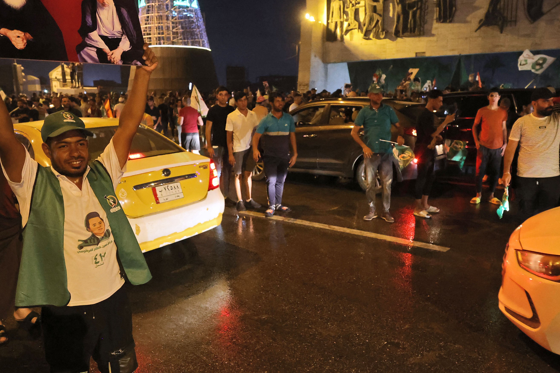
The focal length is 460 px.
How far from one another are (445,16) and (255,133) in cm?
2125

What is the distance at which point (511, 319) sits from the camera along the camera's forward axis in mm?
3230

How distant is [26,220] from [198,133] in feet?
32.0

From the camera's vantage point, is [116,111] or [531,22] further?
[531,22]

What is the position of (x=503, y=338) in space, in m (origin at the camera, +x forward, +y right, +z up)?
(3.43, 1.72, -1.17)

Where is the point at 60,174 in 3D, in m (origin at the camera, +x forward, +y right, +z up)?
(2.10, -0.98, 0.05)

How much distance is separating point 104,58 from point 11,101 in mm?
17889

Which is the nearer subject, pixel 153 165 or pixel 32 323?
pixel 32 323

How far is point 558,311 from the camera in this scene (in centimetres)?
287

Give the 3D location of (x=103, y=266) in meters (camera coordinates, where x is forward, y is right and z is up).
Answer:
(2.16, -0.81, -0.37)

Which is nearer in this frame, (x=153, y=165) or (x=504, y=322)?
(x=504, y=322)

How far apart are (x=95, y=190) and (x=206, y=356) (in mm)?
1718

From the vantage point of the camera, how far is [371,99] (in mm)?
6324

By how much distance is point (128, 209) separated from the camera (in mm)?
4441

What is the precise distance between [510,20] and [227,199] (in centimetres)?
2065

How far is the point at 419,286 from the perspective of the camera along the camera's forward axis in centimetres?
441

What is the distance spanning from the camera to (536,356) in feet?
10.5

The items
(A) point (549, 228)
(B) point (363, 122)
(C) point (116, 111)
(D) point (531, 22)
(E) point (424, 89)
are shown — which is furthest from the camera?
(E) point (424, 89)

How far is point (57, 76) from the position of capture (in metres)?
76.1

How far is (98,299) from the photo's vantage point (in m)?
2.13

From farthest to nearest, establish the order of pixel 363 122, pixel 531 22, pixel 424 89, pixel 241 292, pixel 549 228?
pixel 424 89 → pixel 531 22 → pixel 363 122 → pixel 241 292 → pixel 549 228

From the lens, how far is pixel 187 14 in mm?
33788

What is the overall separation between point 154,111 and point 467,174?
8.83 metres
